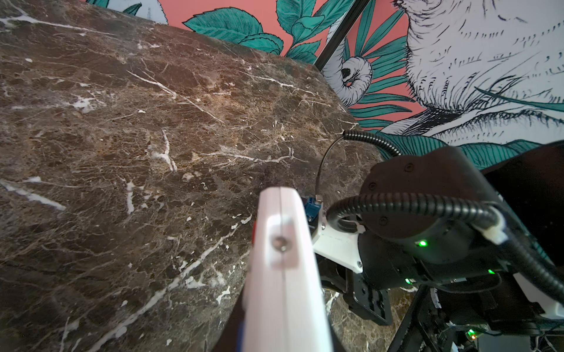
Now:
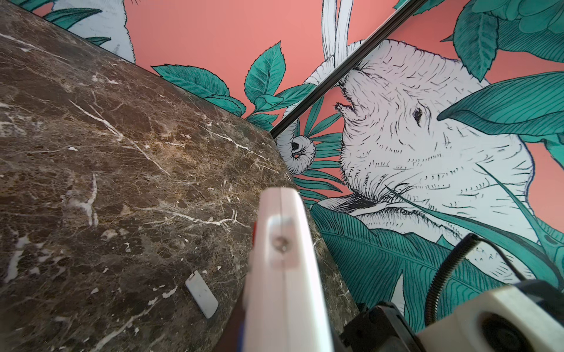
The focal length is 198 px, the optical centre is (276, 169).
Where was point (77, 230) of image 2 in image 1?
[164, 175]
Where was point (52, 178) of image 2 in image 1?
[134, 137]
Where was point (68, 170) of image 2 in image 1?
[143, 129]
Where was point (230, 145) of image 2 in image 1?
[274, 86]
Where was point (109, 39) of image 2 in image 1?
[140, 4]
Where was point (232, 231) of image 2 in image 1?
[291, 167]
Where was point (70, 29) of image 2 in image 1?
[109, 6]
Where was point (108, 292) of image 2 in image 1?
[199, 219]
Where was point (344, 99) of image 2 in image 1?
out of view
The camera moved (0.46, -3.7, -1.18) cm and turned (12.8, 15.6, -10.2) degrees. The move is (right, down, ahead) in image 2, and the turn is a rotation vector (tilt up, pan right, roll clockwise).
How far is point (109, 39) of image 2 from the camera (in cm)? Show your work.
In image 1: (140, 4)
Lens distortion: small, but non-square pixels can throw off triangulation
Depth by eye ≈ 42.8 cm
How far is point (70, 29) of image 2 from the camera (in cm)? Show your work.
In image 1: (109, 6)
Lens distortion: small, but non-square pixels can throw off triangulation
Depth by eye ≈ 39.0 cm
